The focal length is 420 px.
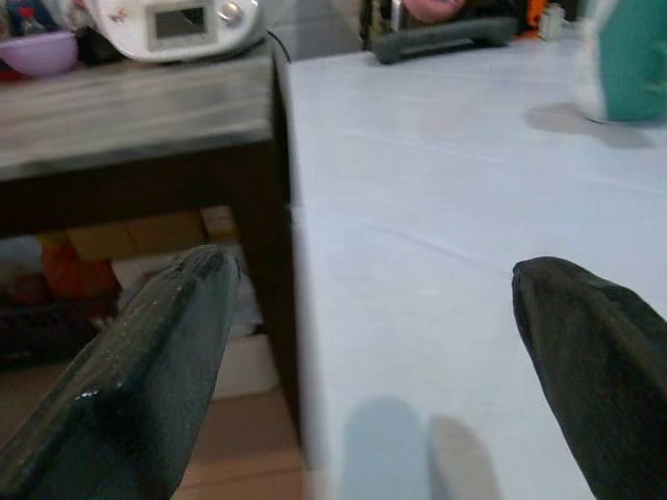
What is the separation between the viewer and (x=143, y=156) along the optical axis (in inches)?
16.75

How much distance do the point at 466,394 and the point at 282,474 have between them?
0.825 meters

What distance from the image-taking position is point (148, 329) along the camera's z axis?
6.6cm

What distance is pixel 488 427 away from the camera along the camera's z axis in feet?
0.444

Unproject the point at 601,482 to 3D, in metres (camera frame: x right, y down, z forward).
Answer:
(0.044, 0.039, 0.070)

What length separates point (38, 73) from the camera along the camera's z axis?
2.753 ft

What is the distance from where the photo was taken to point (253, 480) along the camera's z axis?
844 mm

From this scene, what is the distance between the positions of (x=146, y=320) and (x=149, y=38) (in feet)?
2.717

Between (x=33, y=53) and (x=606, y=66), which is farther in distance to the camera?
(x=33, y=53)

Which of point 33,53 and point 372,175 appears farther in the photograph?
point 33,53

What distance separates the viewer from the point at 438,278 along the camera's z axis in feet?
0.662

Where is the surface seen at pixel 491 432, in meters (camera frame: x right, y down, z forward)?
(0.050, 0.059, 0.133)

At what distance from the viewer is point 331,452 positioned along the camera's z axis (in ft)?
0.451

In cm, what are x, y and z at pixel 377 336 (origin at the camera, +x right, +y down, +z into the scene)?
(1.8, 3.8, 17.6)

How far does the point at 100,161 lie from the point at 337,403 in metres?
0.385

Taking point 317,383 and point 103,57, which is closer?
point 317,383

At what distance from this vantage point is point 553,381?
85mm

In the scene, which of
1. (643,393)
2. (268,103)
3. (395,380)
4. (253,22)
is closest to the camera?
(643,393)

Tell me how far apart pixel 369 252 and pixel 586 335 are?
15.6 cm

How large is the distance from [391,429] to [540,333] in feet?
0.229

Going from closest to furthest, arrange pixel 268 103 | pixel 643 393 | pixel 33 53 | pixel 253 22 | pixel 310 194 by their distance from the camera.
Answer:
pixel 643 393 < pixel 310 194 < pixel 268 103 < pixel 253 22 < pixel 33 53

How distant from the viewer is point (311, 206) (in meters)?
0.278

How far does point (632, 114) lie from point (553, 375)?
320 millimetres
